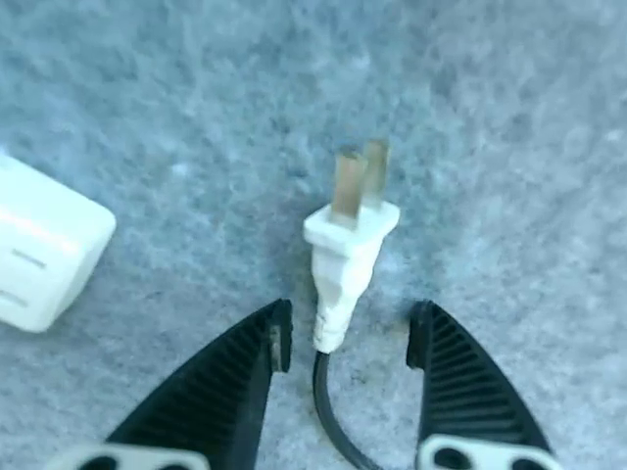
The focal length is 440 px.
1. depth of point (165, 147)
It's roughly 0.101m from the lens.
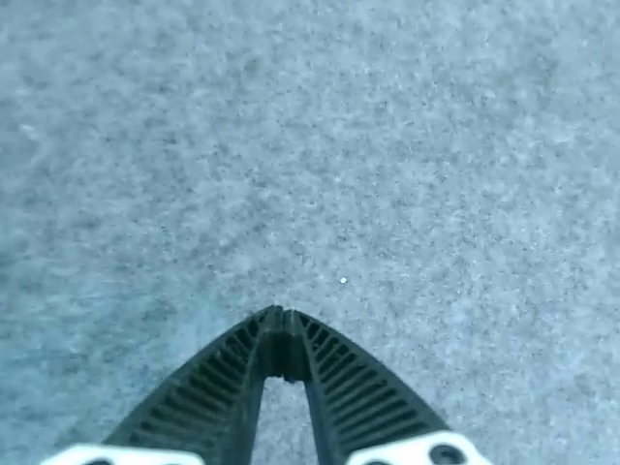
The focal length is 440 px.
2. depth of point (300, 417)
It's roughly 0.143m from the lens.
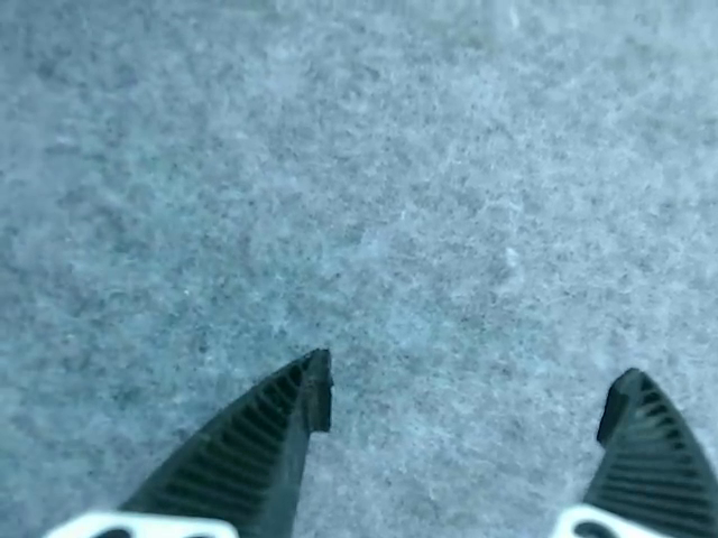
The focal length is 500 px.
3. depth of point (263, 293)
It's roughly 0.128m from the lens.
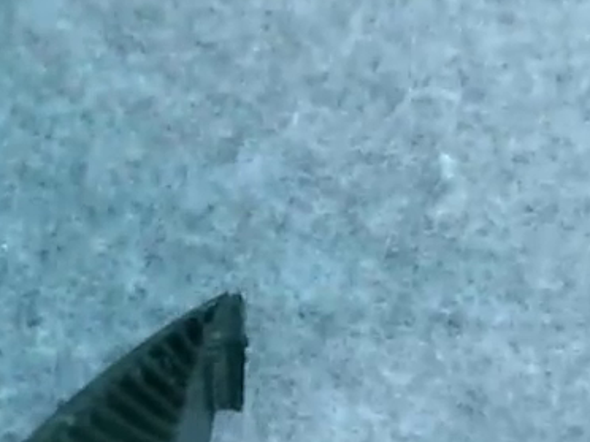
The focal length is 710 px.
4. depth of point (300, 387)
It's roughly 0.135m from the lens.
